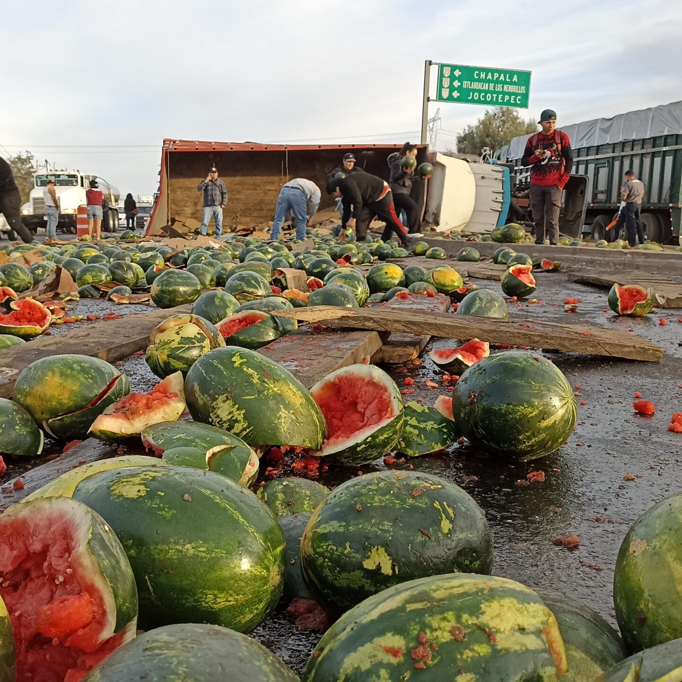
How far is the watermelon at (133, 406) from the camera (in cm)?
256.6
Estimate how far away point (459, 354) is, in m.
4.367
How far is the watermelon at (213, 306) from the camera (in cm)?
502.3
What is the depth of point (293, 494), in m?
2.031
